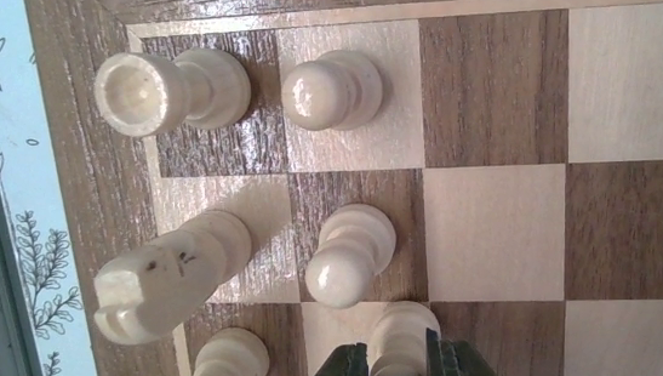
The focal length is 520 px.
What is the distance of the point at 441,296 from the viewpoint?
0.377ft

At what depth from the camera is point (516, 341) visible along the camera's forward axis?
113 millimetres

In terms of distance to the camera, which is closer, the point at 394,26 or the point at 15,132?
the point at 394,26

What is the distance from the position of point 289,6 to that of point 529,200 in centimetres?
6.4

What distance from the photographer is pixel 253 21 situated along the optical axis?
0.11 metres

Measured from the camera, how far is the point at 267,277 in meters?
0.12

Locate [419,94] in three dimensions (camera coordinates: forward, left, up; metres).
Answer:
(0.107, -0.019, 0.019)

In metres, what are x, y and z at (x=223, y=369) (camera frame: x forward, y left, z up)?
(0.117, 0.023, -0.039)

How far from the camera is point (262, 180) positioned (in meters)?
0.12

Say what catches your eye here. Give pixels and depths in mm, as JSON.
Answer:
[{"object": "pale pawn", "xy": [403, 332], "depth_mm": 108}, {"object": "board", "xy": [633, 110], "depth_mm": 97}]

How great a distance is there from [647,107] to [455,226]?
4.6 centimetres

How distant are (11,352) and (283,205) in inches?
5.35

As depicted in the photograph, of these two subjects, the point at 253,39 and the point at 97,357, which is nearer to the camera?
the point at 253,39

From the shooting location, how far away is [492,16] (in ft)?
0.33

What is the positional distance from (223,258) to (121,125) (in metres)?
0.04

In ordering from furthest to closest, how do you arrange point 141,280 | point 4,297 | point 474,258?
1. point 4,297
2. point 474,258
3. point 141,280

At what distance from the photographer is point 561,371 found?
0.11m

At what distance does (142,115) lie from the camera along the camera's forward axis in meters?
0.09
